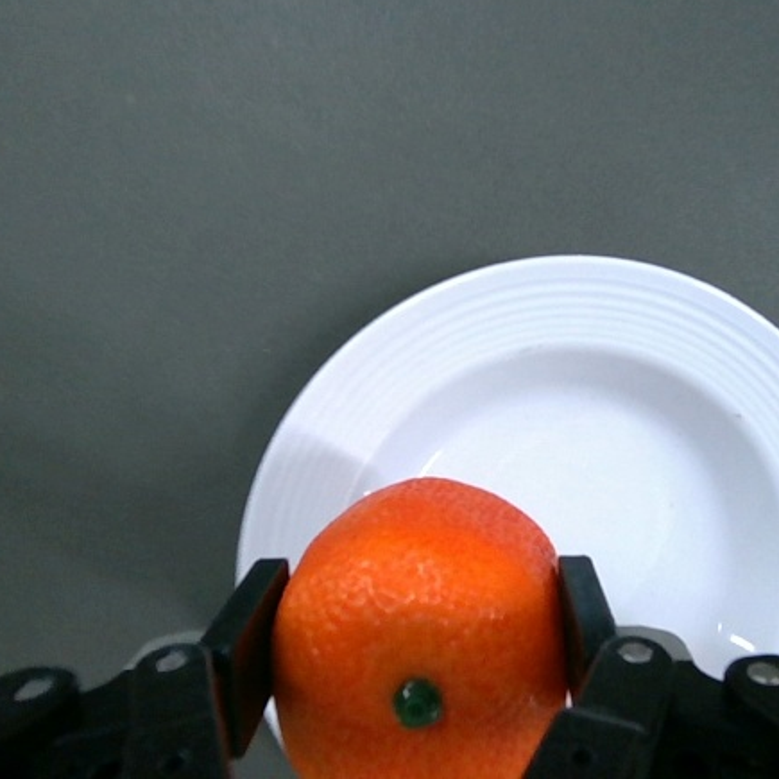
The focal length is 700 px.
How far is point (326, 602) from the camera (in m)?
0.129
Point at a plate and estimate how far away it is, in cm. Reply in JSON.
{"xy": [604, 393], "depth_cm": 24.8}
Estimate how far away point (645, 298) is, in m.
0.236
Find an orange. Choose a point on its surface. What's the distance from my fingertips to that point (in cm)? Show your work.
Where the fingertips would meet: pixel (425, 619), depth ~ 16.4 cm
Orange: pixel (418, 631), depth ~ 12.5 cm
Forward = object depth - fingertip depth = 12.5 - 16.4 = -3.9 cm
Right of the fingertips ~ 0.1 cm
Down from the fingertips ~ -1.3 cm
Distance = sqrt(forward**2 + right**2 + down**2) = sqrt((-3.9)**2 + 0.1**2 + (-1.3)**2) = 4.1 cm
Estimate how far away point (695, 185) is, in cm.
26.1
